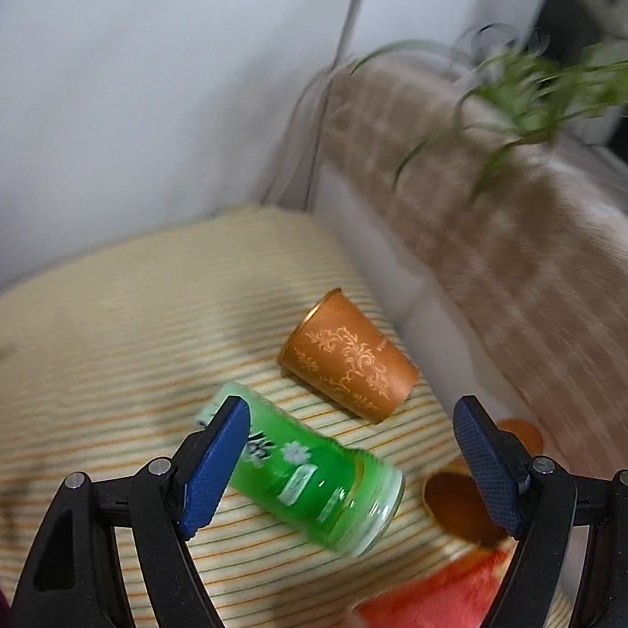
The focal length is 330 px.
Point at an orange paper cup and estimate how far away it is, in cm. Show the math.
Position in the image: (336, 349)
Endpoints: (303, 319), (397, 405)
Size in the image = √((397 − 303)² + (405 − 319)²) = 127 px
Real size ≈ 8.5 cm
Depth = focal length × real size ÷ size in the image = 330 × 8.5 ÷ 127 = 22.1 cm
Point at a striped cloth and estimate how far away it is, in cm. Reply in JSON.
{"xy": [95, 364], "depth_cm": 20.1}
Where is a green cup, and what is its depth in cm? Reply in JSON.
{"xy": [336, 493], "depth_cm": 14.8}
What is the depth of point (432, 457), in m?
0.232
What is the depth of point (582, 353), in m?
0.164
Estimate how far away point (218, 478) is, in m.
0.082
